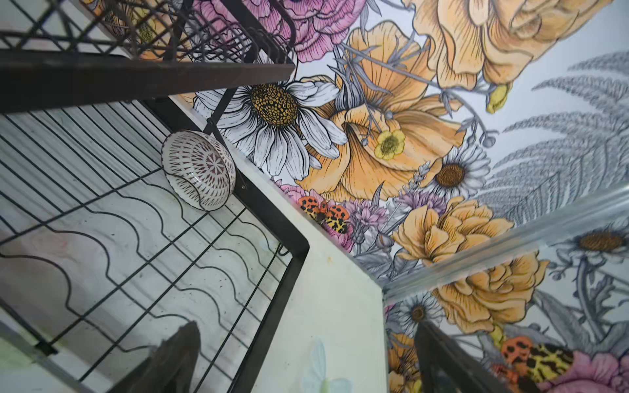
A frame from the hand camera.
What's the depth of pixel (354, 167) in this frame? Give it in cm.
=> 49.9
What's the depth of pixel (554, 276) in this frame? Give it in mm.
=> 419
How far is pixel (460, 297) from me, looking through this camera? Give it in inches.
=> 20.6
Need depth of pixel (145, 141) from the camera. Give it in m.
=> 0.343
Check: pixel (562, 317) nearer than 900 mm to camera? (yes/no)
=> yes
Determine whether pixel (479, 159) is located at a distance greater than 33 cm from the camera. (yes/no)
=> yes
